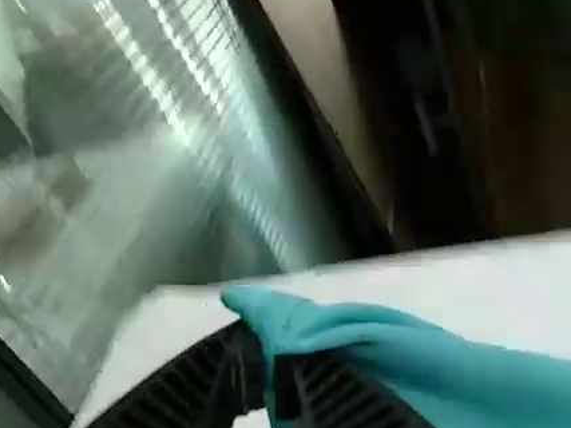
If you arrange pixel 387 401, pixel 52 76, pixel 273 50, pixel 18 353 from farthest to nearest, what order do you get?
pixel 273 50, pixel 52 76, pixel 18 353, pixel 387 401

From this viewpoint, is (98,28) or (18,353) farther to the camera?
(98,28)

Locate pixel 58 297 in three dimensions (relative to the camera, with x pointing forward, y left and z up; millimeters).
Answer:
(828, 311, -115)

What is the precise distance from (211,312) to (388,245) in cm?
131.1

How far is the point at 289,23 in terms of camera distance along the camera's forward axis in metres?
1.789

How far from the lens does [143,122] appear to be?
1.104m

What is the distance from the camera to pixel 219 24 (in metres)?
1.458

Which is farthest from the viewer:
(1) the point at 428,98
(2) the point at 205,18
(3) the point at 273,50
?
(1) the point at 428,98

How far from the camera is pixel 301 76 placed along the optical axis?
1.753 m

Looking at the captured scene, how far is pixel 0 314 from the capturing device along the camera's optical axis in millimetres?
747

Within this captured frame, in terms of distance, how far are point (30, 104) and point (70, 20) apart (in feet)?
0.647

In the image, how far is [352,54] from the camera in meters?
2.188

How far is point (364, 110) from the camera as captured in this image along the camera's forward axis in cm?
211.4

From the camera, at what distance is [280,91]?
166.5 centimetres

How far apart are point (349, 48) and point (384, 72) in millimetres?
297

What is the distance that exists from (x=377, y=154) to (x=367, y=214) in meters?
0.307

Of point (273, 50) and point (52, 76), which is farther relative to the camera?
point (273, 50)

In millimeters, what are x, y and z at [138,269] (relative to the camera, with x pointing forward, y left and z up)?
(988, 241, -91)

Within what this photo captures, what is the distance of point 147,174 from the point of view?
107.4 cm

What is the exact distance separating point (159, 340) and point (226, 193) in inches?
25.94

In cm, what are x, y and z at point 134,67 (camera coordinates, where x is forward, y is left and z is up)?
(112.1, 27.5, 26.6)

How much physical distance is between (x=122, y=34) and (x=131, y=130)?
18.5 cm

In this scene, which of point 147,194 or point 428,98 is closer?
point 147,194
